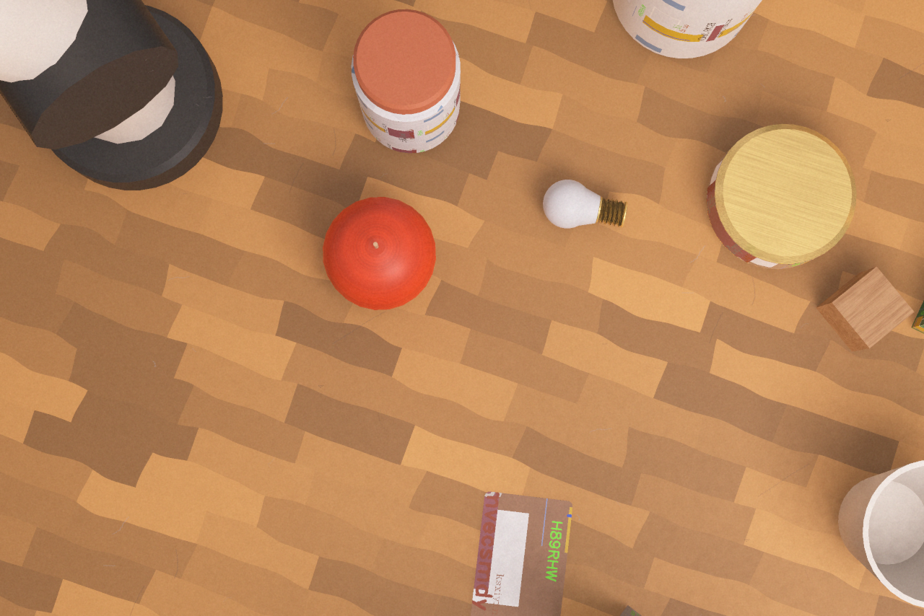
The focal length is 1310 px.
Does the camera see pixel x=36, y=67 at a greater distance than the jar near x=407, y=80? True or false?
False.
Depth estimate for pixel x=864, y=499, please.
About 72.9 centimetres.
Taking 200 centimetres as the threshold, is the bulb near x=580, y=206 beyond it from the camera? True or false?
False.
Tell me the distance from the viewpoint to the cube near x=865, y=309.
About 77.3 centimetres.
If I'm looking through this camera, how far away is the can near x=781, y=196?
About 77.9 centimetres.
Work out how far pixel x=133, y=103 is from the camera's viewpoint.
About 68.0 centimetres.
